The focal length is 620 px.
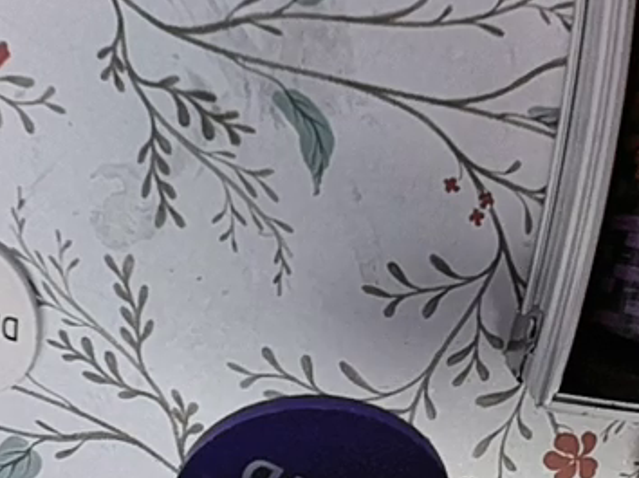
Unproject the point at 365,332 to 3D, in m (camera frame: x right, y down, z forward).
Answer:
(0.012, 0.024, 0.158)

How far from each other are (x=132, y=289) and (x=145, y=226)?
0.057ft

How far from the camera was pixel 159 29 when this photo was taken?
15.0cm

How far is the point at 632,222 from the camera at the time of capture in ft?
0.388

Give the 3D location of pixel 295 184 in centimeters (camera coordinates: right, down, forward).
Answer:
(-0.6, -1.4, 15.3)

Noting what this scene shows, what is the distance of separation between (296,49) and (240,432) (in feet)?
0.319

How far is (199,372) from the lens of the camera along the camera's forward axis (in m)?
0.161

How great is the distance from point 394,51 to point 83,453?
0.468 feet

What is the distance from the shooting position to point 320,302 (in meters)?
0.157

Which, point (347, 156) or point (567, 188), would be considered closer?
point (567, 188)

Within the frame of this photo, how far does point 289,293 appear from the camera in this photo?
0.515 ft

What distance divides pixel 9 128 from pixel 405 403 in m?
0.132

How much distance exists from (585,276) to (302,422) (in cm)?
6.9

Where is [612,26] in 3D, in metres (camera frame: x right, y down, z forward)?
(0.063, -0.044, 0.115)

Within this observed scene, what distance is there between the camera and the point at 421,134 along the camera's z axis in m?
0.151

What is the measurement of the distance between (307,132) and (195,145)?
0.094 feet

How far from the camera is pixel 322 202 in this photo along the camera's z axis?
0.505 ft

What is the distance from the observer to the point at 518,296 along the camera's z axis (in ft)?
0.508

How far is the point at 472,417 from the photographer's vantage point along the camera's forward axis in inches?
6.29

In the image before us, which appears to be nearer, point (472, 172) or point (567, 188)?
point (567, 188)
